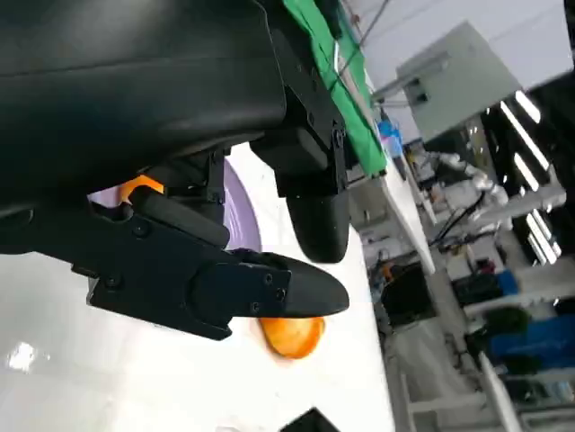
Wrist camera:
When you look at this photo, can you tell me which of the two, the surface at 536,99 or the surface at 518,206, is positioned farther away from the camera that took it? Return JSON.
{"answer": "surface at 536,99"}
When you look at this photo, can you tell me which of the two, the surface at 514,331 or the surface at 83,390, is positioned farther away from the camera that took it? Return JSON.
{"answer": "surface at 514,331"}
When you look at this photo, can you tell me which of the two, the surface at 504,362 or the surface at 432,92, is positioned farther away from the camera that took it? Return JSON.
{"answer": "surface at 504,362"}
From the camera, how far is the surface at 389,173? Report lengths in m. Return JSON.
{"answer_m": 1.4}
From the surface at 83,390, how far is the surface at 504,362? Report lengths in m. Return JSON.
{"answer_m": 4.7}
